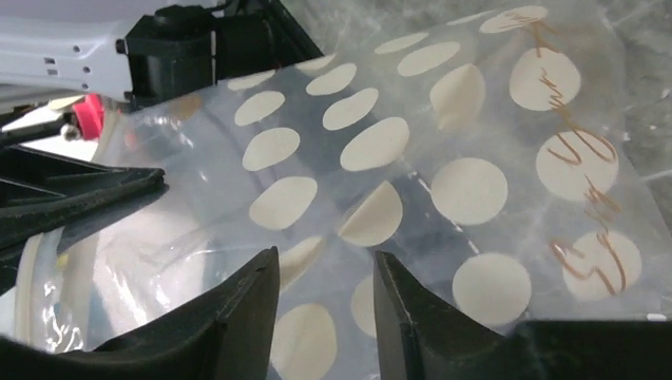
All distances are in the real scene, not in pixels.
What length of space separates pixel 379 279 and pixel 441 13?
24.6 cm

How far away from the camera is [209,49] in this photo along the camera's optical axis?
1.386 ft

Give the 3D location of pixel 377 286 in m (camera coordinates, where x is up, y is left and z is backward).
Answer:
(-0.027, -0.012, -0.129)

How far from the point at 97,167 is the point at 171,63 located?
224mm

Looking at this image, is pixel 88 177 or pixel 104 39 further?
pixel 104 39

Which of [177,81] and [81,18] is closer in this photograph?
[177,81]

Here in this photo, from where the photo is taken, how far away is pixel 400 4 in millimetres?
343

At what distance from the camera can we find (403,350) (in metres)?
0.076

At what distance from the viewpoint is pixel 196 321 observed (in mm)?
85

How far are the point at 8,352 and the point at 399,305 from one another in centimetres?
7.1

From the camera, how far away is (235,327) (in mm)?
90

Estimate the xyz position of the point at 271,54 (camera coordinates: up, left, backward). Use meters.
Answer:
(0.139, 0.066, -0.474)

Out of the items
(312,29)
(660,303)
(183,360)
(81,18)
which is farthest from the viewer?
(81,18)

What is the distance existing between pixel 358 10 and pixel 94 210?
0.276 meters

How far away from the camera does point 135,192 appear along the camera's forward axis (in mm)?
193

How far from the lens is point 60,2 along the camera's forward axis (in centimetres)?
64.3

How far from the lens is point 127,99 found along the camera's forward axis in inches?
16.52

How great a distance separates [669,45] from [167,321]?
0.246m

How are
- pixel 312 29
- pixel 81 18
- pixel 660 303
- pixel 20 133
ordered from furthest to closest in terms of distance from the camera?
pixel 20 133 > pixel 81 18 > pixel 312 29 > pixel 660 303

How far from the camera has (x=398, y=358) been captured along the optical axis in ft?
0.272

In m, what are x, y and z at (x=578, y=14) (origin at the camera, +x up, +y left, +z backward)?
(0.093, -0.129, -0.241)

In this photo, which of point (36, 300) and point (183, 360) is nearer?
point (183, 360)

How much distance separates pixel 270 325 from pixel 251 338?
0.025 meters
